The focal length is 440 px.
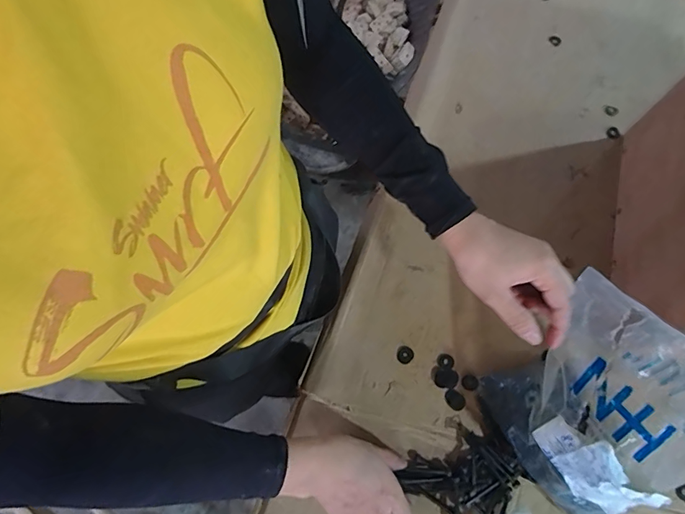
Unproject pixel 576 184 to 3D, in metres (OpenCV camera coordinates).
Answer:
(0.331, -0.103, 0.600)

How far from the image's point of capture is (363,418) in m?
0.524

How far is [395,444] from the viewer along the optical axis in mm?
516

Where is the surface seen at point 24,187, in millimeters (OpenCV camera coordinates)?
(-118, -26, 169)

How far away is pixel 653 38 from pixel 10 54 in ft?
2.740

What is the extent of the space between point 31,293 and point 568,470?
0.470 m

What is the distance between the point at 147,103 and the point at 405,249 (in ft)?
1.405

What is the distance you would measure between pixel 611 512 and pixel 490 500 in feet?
0.404

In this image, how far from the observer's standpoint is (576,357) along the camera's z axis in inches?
17.50

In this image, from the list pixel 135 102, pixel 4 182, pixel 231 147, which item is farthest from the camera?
pixel 231 147

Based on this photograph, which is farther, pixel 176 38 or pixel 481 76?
pixel 481 76

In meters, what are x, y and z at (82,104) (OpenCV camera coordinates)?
(-0.099, -0.058, 0.172)

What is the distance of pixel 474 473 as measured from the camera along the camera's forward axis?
0.493m

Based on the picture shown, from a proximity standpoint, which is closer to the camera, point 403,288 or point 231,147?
point 231,147

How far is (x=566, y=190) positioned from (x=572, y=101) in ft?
0.478

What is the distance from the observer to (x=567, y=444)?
1.405ft

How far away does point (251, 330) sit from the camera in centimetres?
40.5

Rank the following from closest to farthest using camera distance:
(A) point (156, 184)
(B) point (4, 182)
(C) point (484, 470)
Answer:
(B) point (4, 182) → (A) point (156, 184) → (C) point (484, 470)

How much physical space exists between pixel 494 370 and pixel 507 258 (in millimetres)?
227

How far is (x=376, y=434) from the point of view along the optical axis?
51.9cm

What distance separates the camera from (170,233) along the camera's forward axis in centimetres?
22.2

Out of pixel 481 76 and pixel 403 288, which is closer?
pixel 403 288

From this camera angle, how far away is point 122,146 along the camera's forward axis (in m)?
0.188
